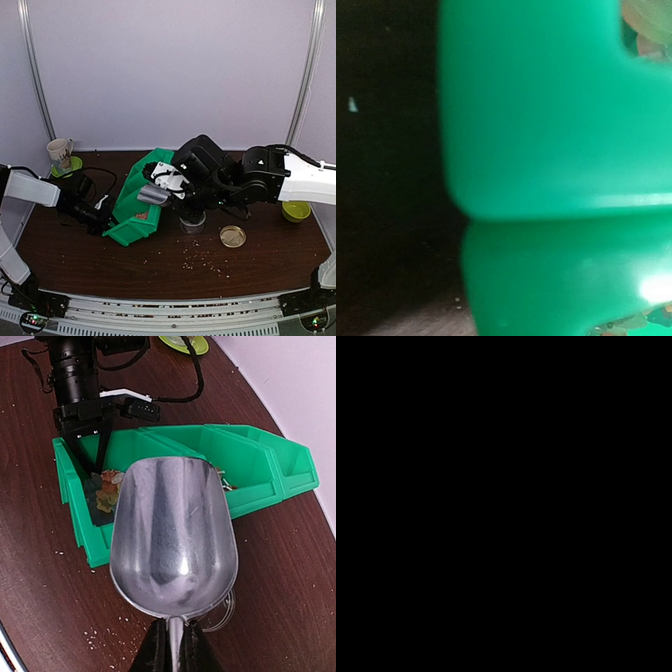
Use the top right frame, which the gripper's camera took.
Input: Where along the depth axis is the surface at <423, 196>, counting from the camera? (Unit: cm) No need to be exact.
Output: ~9cm
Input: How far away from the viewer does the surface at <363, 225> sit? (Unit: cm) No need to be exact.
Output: ~7cm
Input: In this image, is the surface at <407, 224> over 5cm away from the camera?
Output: yes
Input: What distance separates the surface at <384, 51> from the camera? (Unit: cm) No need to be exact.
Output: ~7cm
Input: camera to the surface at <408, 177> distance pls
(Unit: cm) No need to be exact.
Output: ~8cm
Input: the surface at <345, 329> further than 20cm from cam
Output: no
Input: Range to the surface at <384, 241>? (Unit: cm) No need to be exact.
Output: ~8cm
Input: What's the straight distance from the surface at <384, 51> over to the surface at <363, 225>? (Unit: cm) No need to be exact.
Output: ~5cm
